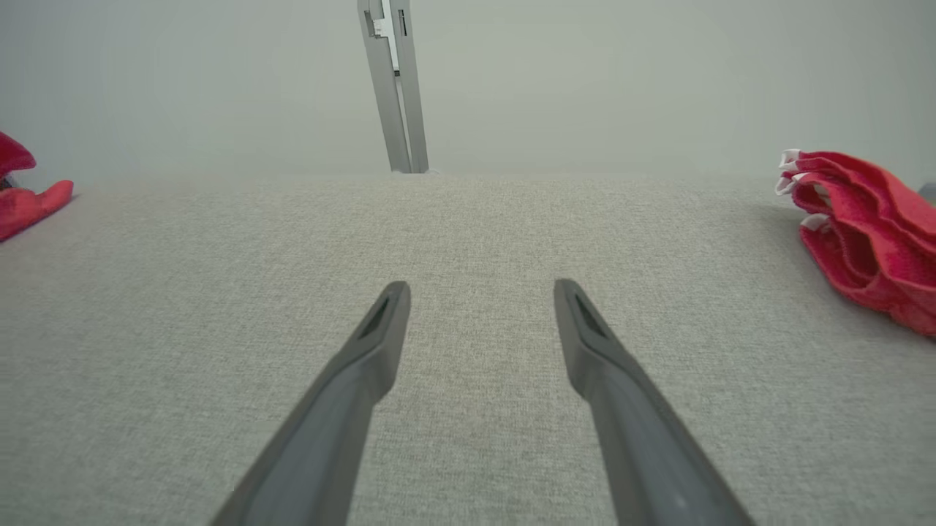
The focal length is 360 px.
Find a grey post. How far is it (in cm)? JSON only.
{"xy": [395, 88], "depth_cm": 61.7}
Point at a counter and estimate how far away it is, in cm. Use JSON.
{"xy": [475, 220], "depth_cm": 29.2}
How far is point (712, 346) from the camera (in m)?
0.185
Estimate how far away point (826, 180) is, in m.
0.226
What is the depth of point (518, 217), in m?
0.294
